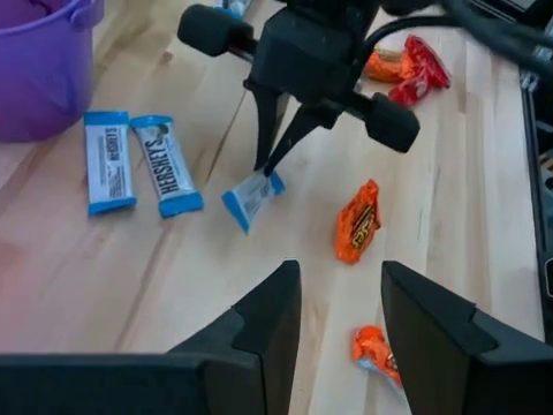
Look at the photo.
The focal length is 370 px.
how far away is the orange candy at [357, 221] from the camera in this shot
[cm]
32.1 centimetres.

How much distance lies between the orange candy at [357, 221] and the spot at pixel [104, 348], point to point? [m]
0.212 metres.

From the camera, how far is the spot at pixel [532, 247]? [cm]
39.7 centimetres.

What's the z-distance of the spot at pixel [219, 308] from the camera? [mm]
286 millimetres.

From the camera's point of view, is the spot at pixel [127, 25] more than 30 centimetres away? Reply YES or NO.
YES.

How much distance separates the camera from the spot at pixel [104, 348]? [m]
0.257 metres.

